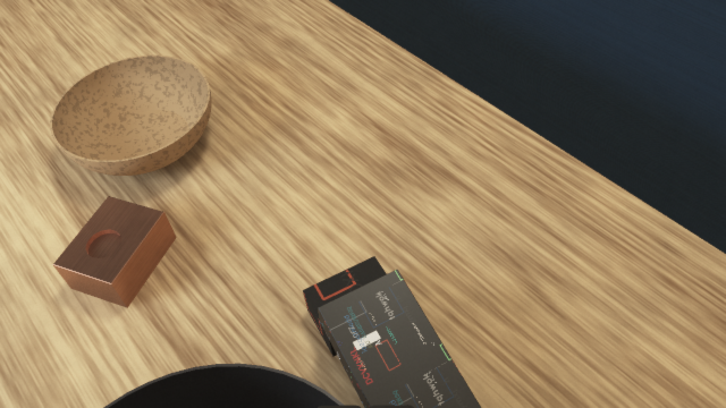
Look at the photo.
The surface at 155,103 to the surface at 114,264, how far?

0.218 m

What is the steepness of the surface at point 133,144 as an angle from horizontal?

0°

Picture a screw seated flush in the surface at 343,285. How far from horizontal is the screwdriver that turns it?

90°

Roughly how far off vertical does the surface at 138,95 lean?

47°

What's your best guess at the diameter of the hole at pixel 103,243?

0.027 m

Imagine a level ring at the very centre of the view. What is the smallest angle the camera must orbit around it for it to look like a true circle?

40°

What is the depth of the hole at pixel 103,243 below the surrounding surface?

0.005 m

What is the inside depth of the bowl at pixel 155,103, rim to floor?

0.044 m

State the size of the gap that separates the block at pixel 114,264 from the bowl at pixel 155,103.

0.027 m

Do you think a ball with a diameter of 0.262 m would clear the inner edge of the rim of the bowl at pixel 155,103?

no

